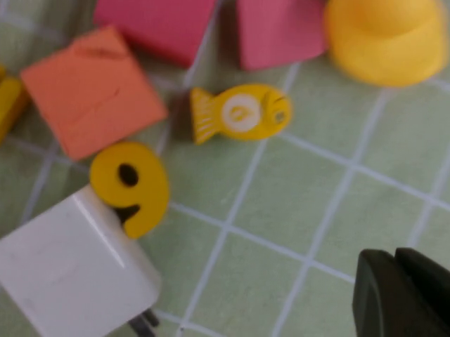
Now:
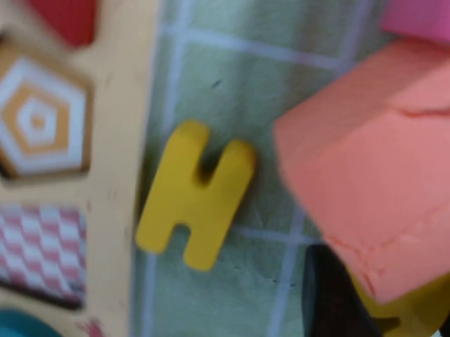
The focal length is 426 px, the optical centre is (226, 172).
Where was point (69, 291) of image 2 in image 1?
out of view
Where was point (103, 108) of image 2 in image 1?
out of view
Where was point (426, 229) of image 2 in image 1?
[92, 123]
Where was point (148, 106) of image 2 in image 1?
out of view
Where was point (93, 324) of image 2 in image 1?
out of view
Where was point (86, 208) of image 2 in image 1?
out of view
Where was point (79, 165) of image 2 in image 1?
out of view
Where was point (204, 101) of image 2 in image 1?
[13, 59]
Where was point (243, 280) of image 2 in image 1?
[10, 189]
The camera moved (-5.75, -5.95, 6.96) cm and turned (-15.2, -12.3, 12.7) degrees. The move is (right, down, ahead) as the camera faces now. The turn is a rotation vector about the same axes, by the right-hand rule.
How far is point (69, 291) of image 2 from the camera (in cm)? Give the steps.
Match in image 1: out of view, so can't triangulate
Depth ≈ 13.1 cm
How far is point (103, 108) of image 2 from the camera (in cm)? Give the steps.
Match in image 1: out of view, so can't triangulate
Depth ≈ 10.5 cm
